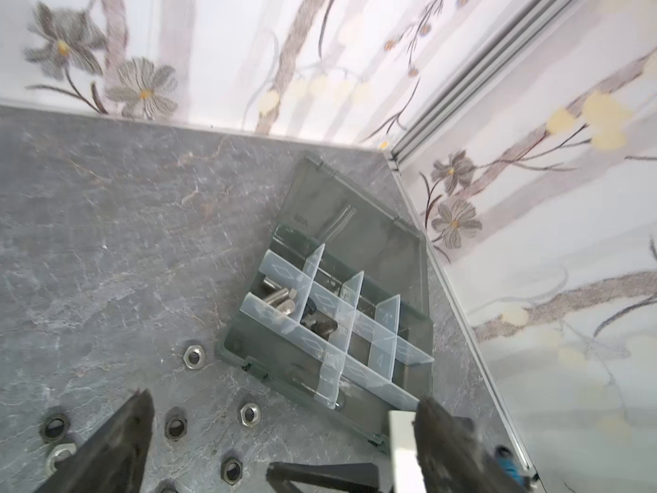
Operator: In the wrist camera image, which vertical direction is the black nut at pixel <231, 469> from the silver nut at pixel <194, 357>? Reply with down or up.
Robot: Down.
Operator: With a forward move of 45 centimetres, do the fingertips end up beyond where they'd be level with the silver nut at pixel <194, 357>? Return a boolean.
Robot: True
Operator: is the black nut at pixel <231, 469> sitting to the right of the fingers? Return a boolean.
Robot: False
